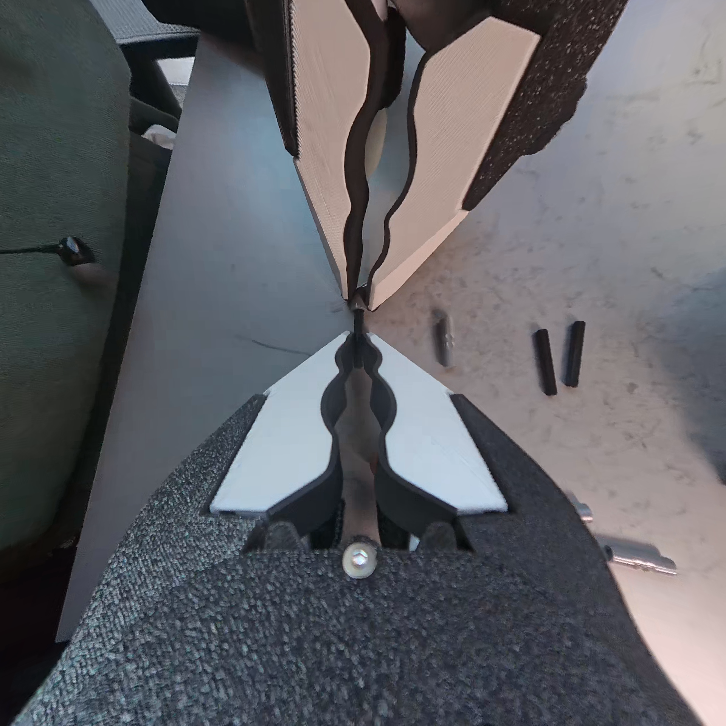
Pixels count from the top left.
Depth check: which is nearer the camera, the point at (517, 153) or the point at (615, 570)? The point at (517, 153).
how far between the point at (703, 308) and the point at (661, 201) 55 millimeters.
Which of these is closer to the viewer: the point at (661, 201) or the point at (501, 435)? The point at (501, 435).
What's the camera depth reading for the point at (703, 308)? 141 millimeters.
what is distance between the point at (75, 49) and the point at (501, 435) 240 millimeters.
